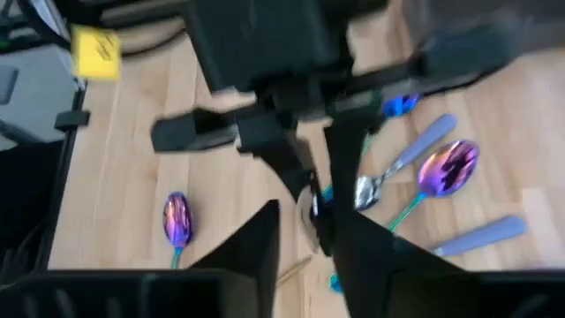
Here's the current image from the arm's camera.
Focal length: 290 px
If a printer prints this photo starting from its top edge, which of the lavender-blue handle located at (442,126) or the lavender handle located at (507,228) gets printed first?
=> the lavender-blue handle
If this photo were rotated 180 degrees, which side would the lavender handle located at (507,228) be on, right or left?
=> left
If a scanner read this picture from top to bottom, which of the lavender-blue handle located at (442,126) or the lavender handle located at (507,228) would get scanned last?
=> the lavender handle
